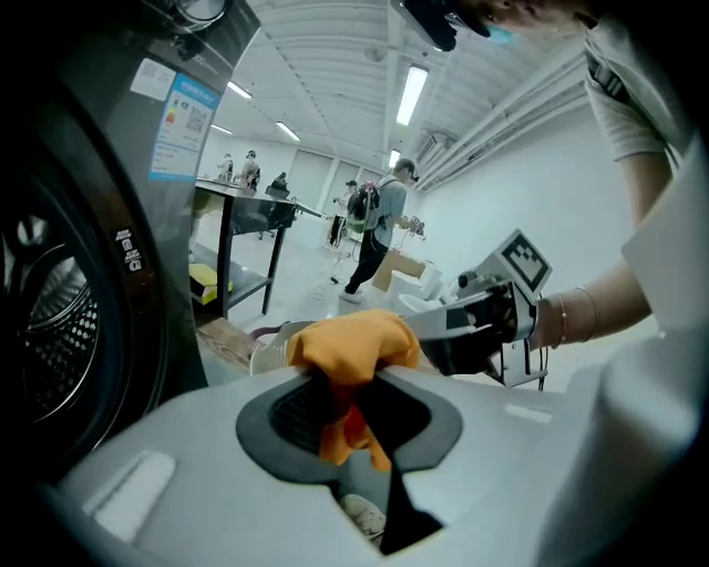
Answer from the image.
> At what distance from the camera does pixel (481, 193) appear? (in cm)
179.2cm.
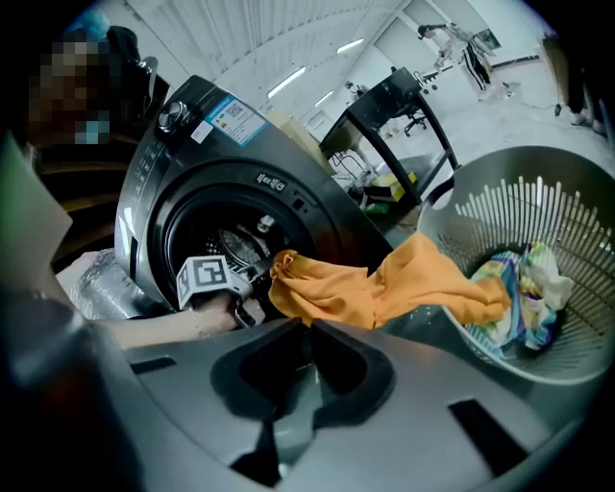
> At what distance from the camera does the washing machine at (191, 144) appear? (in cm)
18.6cm.
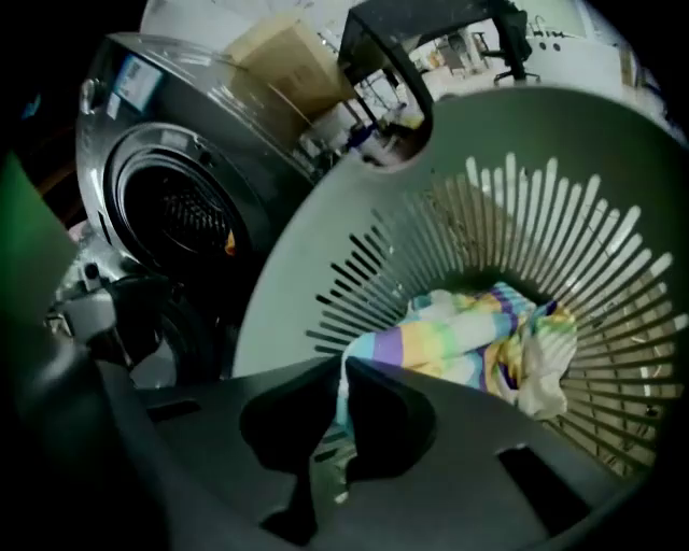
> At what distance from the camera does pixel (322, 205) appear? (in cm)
15.7cm.
